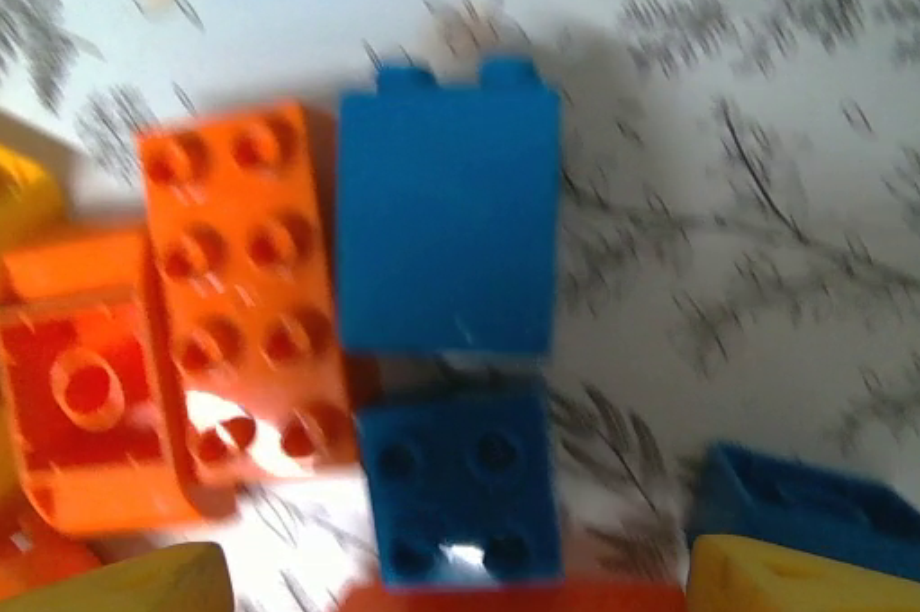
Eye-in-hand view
Which side of the photo, bottom or top, should a crop start from so that the blue brick seen at (456,467) disappears before the blue lego seen at (449,168)?
bottom
Counting pixel rows from the top of the image, which of the blue brick seen at (456,467) or the blue lego seen at (449,168) has the higher row index?
the blue brick
